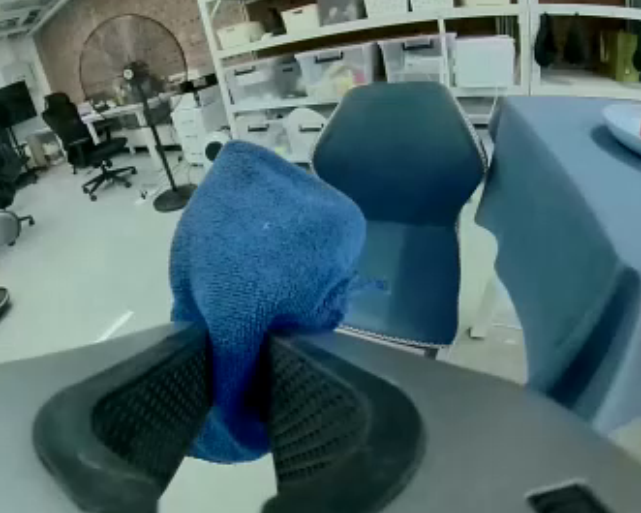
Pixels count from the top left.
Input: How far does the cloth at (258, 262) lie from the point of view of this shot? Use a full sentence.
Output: The distance from the camera to the cloth at (258, 262) is 0.10 m.
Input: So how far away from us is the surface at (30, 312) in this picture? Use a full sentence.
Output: Along the camera's viewing axis, the surface at (30, 312) is 1.18 m out.
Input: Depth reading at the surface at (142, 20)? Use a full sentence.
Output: The surface at (142, 20) appears at a camera distance of 1.18 m.
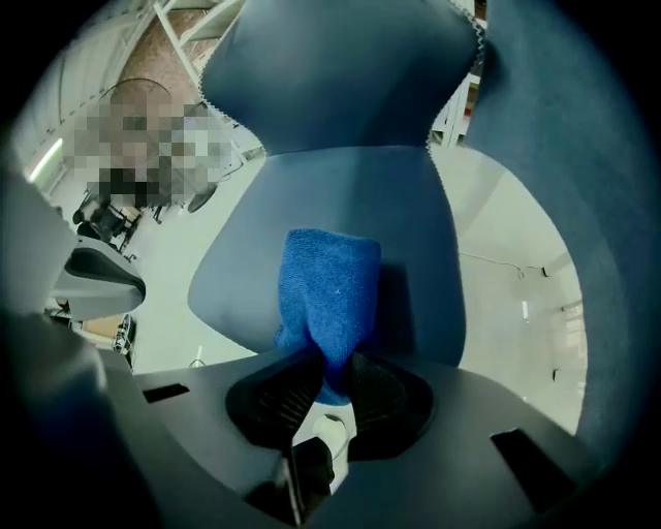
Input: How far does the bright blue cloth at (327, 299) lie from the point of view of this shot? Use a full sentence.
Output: The distance from the camera to the bright blue cloth at (327, 299) is 0.10 m.
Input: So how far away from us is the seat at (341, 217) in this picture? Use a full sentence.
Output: Along the camera's viewing axis, the seat at (341, 217) is 0.20 m out.
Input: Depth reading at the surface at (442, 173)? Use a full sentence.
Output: The surface at (442, 173) appears at a camera distance of 0.80 m.
